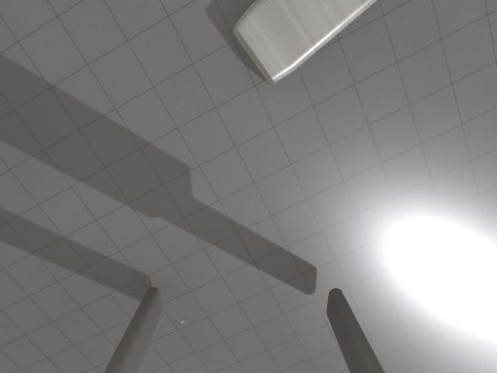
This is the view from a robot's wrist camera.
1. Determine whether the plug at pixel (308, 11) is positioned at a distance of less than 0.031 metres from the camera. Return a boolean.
False
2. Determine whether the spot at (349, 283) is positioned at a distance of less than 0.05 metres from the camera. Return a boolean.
False
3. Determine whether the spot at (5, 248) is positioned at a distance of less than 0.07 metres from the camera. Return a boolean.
False
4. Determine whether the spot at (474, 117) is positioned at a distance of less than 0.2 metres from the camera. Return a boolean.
True
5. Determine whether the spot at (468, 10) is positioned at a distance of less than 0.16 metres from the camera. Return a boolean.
True
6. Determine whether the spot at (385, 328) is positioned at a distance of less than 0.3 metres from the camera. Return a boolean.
True
